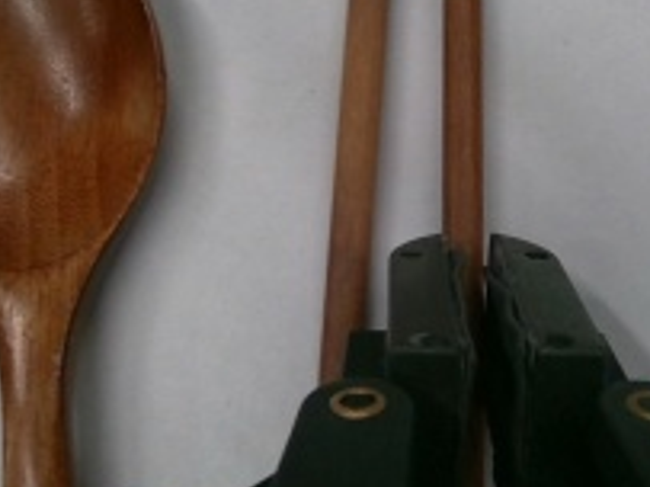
camera-to-wooden spoon near (x=30, y=97) distance	11 cm.
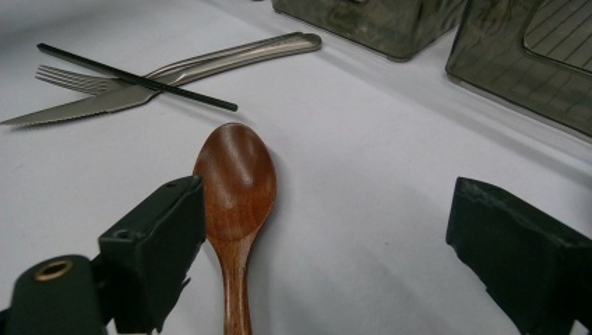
camera-to-wooden spoon near (x=236, y=189) distance	14 cm.
